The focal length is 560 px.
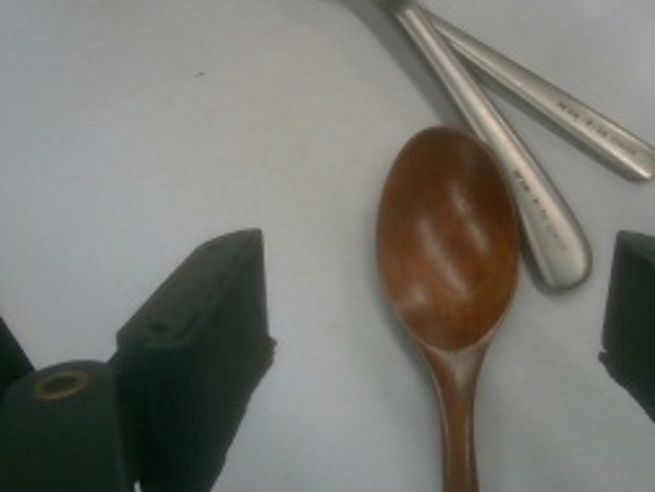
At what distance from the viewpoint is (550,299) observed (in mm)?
164

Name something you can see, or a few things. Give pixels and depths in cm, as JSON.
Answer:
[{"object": "wooden spoon", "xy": [449, 239], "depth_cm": 15.7}]

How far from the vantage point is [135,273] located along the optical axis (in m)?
0.186

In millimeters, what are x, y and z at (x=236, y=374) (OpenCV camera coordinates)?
(-14, 20, 90)

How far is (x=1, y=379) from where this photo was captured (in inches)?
7.20

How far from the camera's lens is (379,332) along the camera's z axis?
16.9 cm

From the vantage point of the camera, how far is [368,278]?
174 millimetres

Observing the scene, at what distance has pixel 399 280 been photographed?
0.158 metres

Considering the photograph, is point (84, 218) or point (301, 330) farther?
point (84, 218)

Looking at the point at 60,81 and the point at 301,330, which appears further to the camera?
the point at 60,81

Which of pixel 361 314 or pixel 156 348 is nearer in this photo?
pixel 156 348

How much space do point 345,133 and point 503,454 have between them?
4.37 inches

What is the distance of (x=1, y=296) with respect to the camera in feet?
0.626

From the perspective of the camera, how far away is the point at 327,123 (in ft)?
0.628

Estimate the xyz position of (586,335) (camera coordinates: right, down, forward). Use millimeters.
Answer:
(76, 26, 159)

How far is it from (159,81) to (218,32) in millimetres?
28

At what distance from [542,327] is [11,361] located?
0.162 m

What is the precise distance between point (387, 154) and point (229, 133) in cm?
5.5
